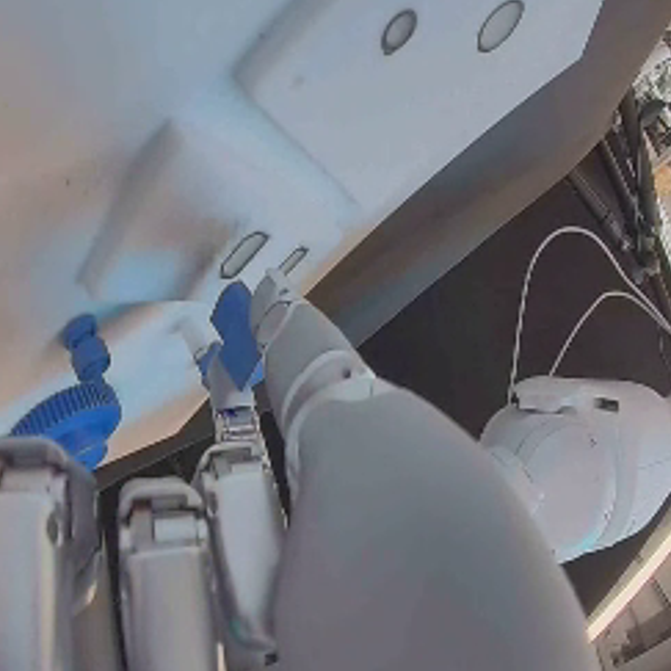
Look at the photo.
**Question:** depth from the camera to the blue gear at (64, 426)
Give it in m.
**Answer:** Somewhere near 0.132 metres.

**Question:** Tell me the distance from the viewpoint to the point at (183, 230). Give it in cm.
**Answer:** Depth: 11.2 centimetres.

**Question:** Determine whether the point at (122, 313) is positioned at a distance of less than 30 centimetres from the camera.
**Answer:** yes

